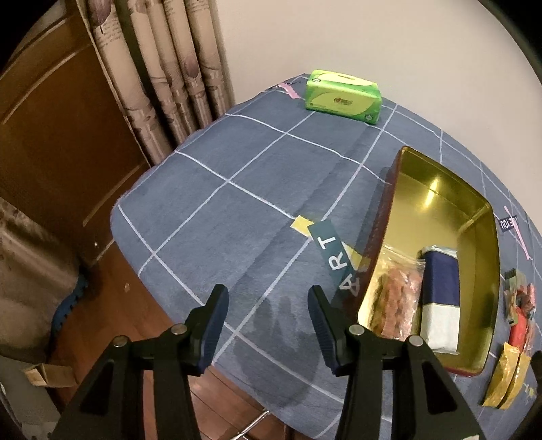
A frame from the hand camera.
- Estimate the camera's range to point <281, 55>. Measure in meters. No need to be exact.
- Looks like 0.45 m.
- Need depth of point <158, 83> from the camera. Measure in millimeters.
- The camera is 463 mm from point <158, 83>.
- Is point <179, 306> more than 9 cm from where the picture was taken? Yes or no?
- yes
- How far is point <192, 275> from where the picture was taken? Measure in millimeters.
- It's 199 mm away.
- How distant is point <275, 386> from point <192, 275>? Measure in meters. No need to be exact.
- Around 0.13 m, point to point.
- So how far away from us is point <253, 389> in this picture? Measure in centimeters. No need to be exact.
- The camera is 15 cm from point <253, 389>.
